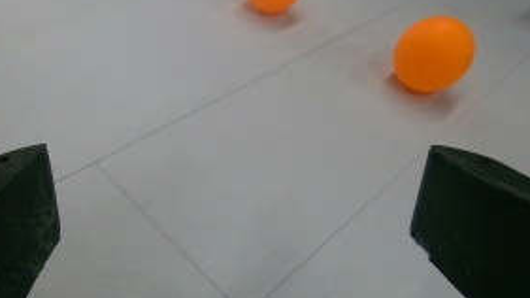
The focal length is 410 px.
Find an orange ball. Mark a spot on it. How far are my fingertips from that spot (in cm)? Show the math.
Where the fingertips would meet: pixel (227, 182), depth ≈ 10.8 cm
Orange ball: pixel (434, 48), depth ≈ 21.3 cm
Forward = object depth - fingertip depth = 21.3 - 10.8 = 10.5 cm
Right of the fingertips ≈ 11.3 cm
Down from the fingertips ≈ -7.5 cm
Straight-line distance = sqrt(forward^2 + right^2 + down^2) = sqrt(10.5^2 + 11.3^2 + (-7.5)^2) = 17.2 cm
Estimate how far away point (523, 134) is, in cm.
22.5
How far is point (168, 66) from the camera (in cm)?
22.9
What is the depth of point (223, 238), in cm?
16.0
